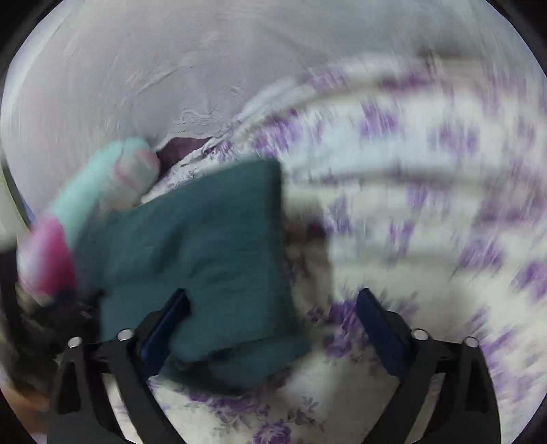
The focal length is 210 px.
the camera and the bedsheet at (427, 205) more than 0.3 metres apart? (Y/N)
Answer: N
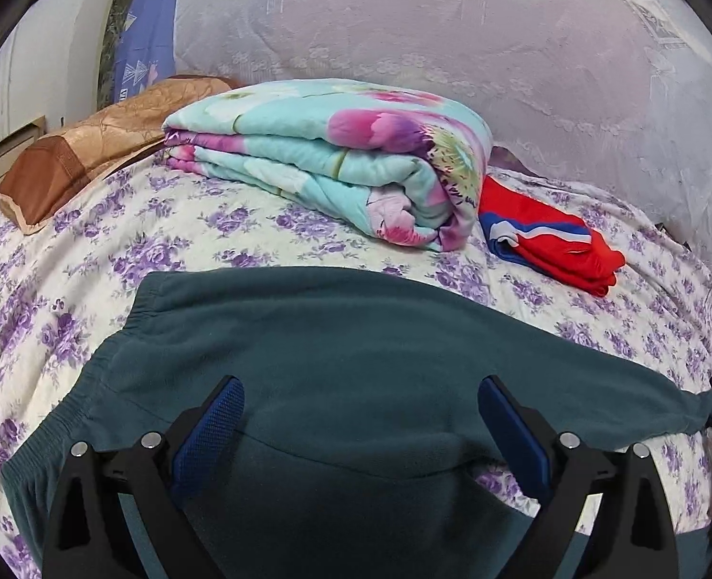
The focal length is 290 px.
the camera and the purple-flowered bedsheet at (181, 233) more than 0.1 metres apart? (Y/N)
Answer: Y
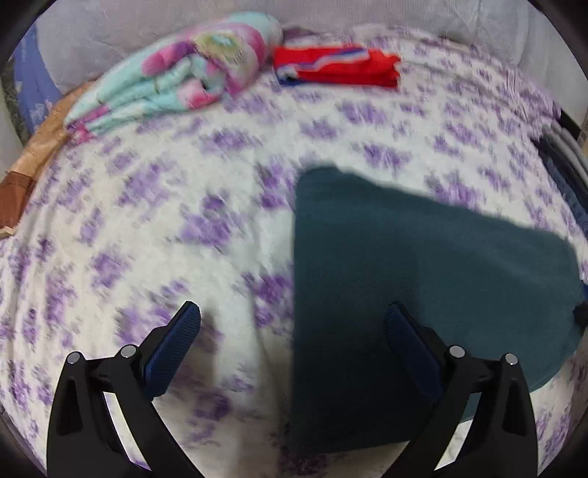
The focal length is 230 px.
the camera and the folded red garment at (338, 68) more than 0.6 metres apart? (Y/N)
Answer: N
